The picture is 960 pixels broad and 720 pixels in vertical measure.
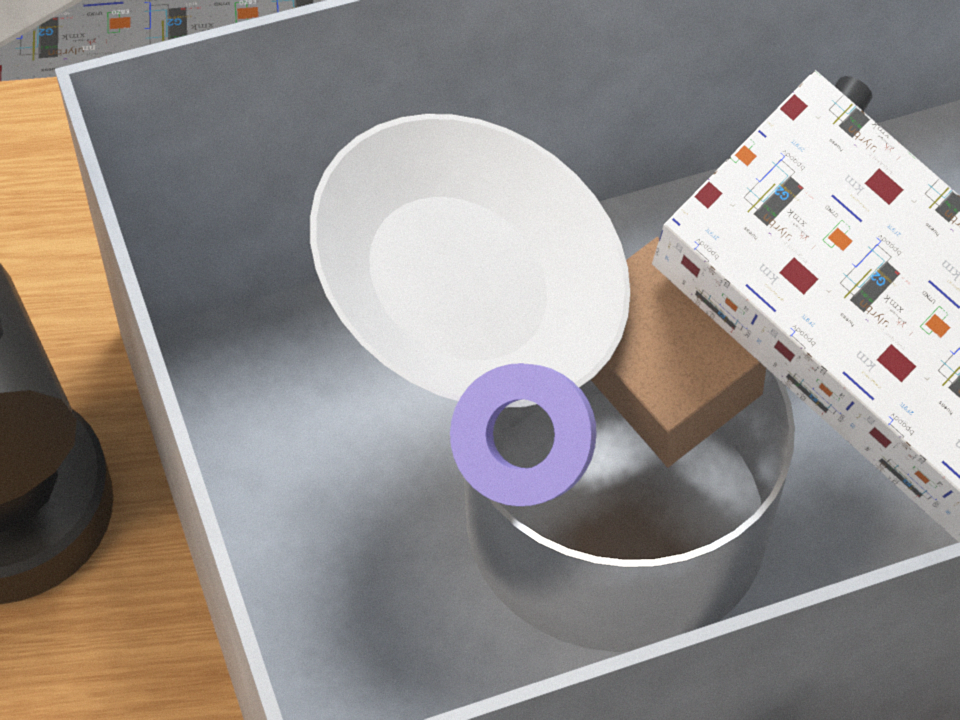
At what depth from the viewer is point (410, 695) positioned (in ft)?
3.369

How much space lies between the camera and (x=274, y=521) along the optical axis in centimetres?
108.7

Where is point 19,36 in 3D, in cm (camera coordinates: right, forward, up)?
(-54.4, 235.1, 38.2)

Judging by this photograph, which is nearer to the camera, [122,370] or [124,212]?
[124,212]

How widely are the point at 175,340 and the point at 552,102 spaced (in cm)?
25.8

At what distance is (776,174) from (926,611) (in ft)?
0.705

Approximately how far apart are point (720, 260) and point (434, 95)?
0.239 meters

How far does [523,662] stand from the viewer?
103.8cm

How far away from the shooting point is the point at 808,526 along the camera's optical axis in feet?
3.561

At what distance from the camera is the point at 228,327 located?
1164mm

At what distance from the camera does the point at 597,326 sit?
0.985 m

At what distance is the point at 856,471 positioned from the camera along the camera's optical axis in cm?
110.6

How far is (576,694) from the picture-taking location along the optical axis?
2.626ft

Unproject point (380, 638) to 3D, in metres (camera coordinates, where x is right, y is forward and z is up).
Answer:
(-0.052, 1.046, -0.146)

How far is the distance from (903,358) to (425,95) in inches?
12.59

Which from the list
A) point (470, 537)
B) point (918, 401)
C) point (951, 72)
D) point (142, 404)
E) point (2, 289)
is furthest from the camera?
point (951, 72)
